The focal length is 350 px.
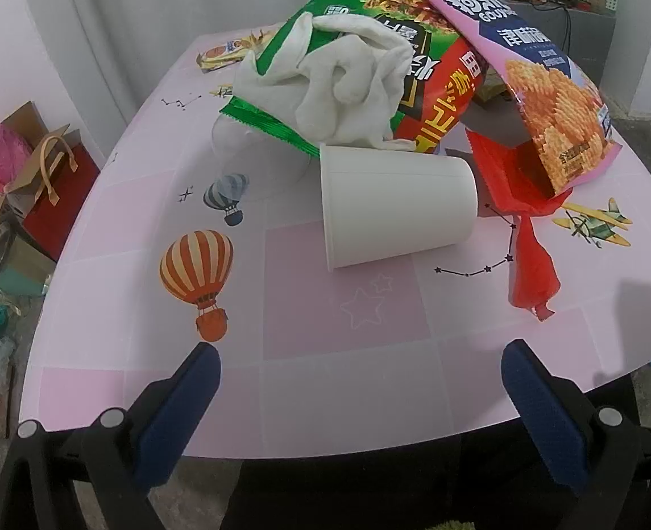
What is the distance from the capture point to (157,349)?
21.1 centimetres

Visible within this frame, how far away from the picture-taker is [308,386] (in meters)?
0.187

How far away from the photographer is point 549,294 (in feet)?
0.615

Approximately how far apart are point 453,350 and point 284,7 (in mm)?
1111

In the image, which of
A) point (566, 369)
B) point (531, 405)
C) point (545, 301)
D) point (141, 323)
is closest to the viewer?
point (531, 405)

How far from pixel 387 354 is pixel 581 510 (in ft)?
0.499

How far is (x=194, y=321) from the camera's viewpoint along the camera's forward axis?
219mm

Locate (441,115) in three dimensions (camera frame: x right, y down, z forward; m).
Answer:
(0.079, -0.104, 0.219)

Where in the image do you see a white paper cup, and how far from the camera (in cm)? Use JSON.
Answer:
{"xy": [394, 212], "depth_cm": 18.8}

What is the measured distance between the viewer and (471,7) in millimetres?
215

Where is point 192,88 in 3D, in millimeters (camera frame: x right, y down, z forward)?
(-192, -242, 420)

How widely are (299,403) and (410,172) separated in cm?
14.4

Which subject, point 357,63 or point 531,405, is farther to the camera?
point 357,63

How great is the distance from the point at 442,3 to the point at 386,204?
7.40 inches

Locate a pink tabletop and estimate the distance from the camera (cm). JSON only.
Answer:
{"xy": [303, 342], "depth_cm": 20.1}

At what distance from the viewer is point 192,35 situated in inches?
34.94

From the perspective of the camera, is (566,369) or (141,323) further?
(141,323)

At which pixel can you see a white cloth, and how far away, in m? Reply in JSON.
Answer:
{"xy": [343, 86], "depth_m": 0.195}

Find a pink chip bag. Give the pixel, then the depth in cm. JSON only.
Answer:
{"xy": [542, 86], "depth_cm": 20.7}

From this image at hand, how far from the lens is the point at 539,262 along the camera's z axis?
201 millimetres

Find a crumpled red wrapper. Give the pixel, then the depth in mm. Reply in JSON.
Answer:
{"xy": [527, 257], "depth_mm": 204}

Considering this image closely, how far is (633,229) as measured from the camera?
0.196 metres
